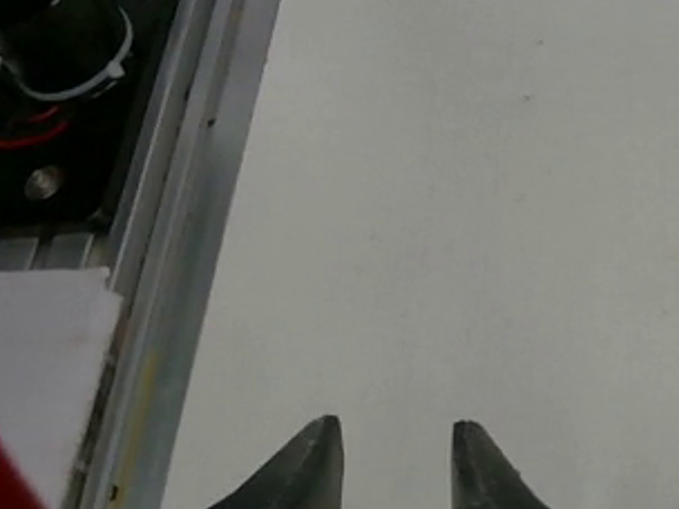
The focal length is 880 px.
pixel [441, 304] camera depth	0.347 meters
pixel [423, 202] depth (from camera)	0.378 meters
estimated depth of pixel [354, 99]	0.424 meters
pixel [374, 447] depth from viewpoint	0.322 meters
